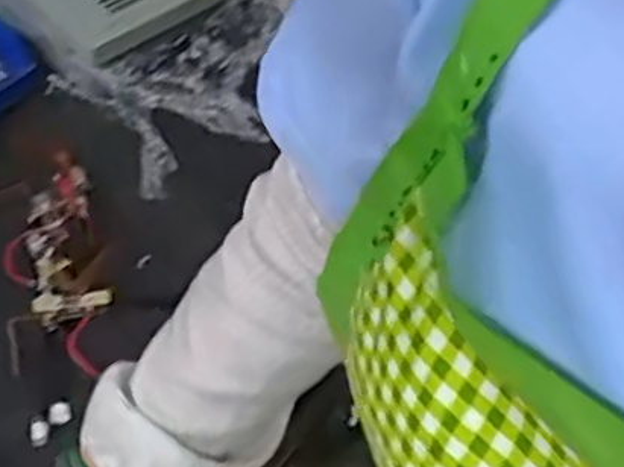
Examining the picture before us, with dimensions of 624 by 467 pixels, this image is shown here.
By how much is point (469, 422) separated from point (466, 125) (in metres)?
0.079

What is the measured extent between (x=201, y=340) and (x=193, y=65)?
51.3 centimetres

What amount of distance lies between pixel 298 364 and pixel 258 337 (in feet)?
0.088

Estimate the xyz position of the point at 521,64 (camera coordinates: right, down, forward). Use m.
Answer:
(0.053, -0.043, 0.227)

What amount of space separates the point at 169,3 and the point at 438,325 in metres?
0.793

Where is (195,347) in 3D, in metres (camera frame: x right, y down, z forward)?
(-0.065, 0.063, 0.491)

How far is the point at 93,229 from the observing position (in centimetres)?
83.6

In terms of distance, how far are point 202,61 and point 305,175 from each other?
55.6cm

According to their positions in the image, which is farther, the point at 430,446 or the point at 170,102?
the point at 170,102

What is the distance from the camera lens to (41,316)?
74.4 cm

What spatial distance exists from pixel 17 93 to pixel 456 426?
0.796 m

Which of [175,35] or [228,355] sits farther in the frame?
[175,35]

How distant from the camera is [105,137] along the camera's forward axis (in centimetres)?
91.7

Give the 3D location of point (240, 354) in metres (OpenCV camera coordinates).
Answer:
(-0.039, 0.065, 0.476)

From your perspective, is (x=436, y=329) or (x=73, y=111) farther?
(x=73, y=111)

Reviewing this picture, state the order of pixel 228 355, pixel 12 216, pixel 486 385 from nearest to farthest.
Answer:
pixel 486 385, pixel 228 355, pixel 12 216

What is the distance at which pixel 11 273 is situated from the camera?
776mm

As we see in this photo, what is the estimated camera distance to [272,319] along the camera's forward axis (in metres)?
0.461

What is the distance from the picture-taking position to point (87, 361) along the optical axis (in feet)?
2.427

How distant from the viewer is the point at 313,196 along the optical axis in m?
0.430

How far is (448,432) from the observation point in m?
0.240

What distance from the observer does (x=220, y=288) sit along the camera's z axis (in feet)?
1.596

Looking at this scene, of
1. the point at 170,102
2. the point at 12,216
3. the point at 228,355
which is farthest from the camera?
the point at 170,102
